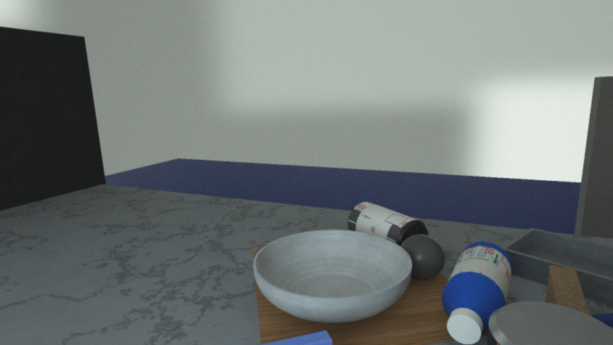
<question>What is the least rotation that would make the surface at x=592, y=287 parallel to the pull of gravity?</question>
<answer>roughly 0°</answer>
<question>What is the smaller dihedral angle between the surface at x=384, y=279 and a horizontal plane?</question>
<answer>roughly 36°</answer>
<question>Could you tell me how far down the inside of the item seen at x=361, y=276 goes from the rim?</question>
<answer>roughly 5.0 centimeters</answer>
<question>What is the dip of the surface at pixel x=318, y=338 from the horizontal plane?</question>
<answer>roughly 2°</answer>
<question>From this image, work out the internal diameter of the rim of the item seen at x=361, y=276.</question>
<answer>roughly 18.4 centimeters</answer>
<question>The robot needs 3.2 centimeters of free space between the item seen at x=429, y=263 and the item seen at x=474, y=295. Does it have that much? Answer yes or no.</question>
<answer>no</answer>
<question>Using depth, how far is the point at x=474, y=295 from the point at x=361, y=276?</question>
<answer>roughly 16.7 centimeters</answer>
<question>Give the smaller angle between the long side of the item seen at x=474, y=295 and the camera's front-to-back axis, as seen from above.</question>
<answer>roughly 32°</answer>
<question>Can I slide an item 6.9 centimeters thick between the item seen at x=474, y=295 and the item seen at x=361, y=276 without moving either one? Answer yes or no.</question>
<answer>no</answer>
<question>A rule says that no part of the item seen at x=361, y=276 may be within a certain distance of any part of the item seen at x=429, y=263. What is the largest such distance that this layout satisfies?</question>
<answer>roughly 0.7 centimeters</answer>
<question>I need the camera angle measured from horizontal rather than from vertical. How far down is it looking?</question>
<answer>roughly 12°</answer>
